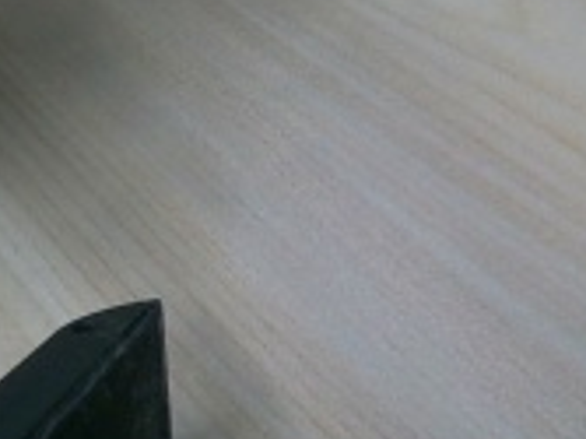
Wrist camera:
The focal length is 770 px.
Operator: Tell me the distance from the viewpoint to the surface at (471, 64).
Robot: Approximately 5.4 in.
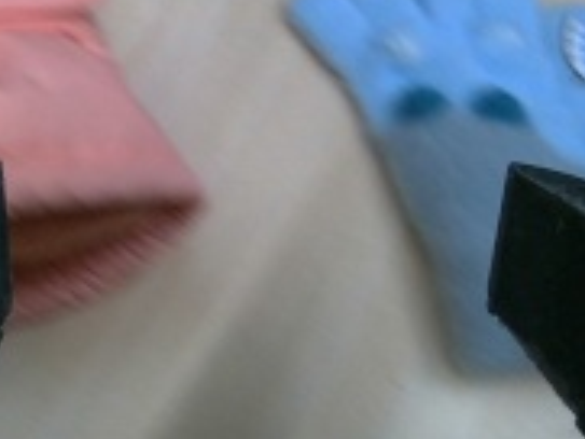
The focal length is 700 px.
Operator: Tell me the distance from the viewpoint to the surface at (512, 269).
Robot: Approximately 3.9 in.
